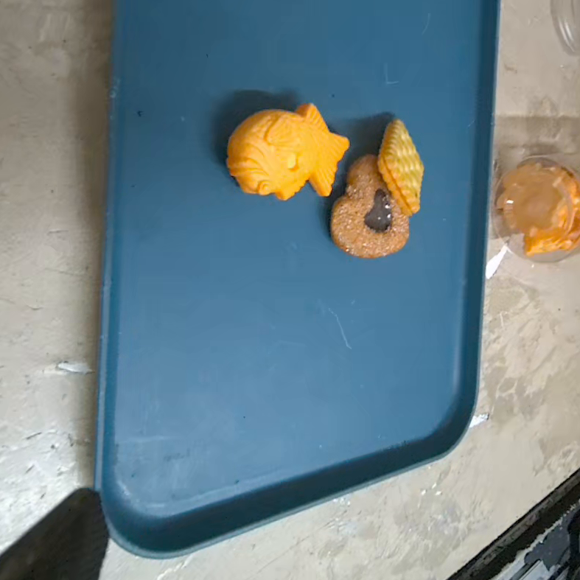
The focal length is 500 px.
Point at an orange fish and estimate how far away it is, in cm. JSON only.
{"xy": [285, 149], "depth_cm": 20.6}
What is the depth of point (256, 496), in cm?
22.4
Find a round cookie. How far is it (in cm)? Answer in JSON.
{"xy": [368, 219], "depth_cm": 24.6}
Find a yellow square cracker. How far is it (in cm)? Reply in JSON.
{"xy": [398, 161], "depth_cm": 23.8}
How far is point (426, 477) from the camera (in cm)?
30.7
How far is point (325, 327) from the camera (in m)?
0.247
